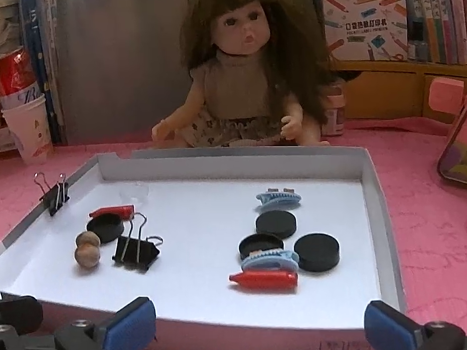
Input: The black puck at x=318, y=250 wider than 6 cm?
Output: no
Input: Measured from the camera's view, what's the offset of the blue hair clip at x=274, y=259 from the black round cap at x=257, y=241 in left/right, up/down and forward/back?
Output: right: 1.2 cm / down: 0.9 cm / back: 3.6 cm
